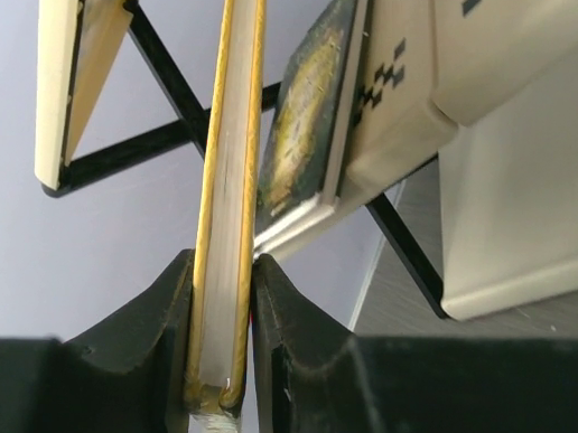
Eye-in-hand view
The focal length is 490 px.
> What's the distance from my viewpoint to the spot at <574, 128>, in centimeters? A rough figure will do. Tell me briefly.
About 44 centimeters.
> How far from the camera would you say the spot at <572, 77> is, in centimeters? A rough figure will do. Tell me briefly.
Roughly 46 centimeters.
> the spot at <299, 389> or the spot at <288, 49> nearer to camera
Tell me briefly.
That would be the spot at <299, 389>.
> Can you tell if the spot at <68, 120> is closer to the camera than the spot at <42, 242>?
Yes
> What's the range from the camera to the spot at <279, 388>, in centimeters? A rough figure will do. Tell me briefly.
Approximately 8 centimeters.
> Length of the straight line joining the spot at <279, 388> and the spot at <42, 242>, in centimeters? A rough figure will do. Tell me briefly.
That's roughly 63 centimeters.
